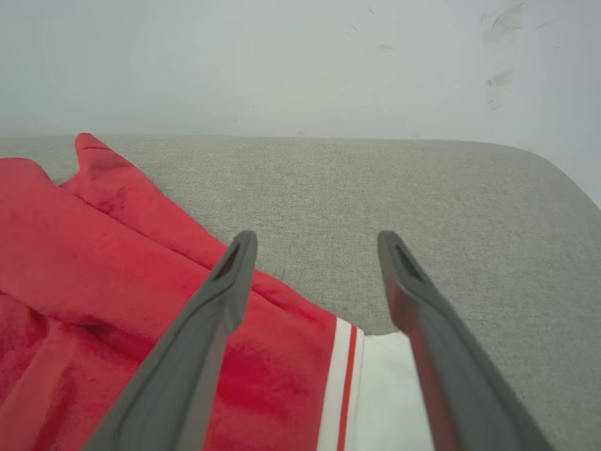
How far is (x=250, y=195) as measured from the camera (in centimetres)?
30.3

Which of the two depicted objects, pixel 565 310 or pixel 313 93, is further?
pixel 313 93

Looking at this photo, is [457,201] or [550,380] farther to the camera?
[457,201]

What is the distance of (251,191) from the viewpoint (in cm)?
30.8

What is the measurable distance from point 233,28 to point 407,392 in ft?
1.804

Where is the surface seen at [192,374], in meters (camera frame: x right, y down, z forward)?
(-0.022, 0.031, 0.064)

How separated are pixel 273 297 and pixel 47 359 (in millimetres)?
127

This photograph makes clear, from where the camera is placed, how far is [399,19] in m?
0.462

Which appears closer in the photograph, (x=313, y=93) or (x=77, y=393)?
(x=77, y=393)

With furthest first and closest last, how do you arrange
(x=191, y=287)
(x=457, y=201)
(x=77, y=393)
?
(x=457, y=201) > (x=191, y=287) > (x=77, y=393)

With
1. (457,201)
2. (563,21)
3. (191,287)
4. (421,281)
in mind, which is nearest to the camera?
(421,281)

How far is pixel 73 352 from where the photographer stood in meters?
0.170

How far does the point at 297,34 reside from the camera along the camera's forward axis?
0.491 metres

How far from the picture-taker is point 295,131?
23.51 inches

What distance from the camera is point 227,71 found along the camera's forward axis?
0.538 meters

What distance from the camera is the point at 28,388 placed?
15.4cm

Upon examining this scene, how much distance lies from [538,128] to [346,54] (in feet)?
1.272

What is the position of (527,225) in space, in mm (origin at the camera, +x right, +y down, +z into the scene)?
(209, 0, 271)

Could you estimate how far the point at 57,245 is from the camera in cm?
22.7

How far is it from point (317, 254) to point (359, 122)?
0.405 metres

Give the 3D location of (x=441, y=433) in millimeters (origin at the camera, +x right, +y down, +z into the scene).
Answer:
(28, 42, 60)

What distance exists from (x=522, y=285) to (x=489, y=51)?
1.441 feet

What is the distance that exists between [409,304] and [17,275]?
251mm
